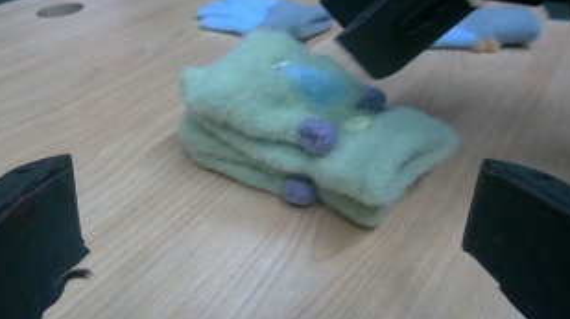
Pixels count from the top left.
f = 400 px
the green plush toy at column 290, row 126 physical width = 63 millimetres
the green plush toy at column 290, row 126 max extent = 109 millimetres
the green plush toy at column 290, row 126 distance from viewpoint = 167 millimetres
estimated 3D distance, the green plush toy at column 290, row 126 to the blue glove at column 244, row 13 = 228 millimetres
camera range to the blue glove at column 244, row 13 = 362 millimetres
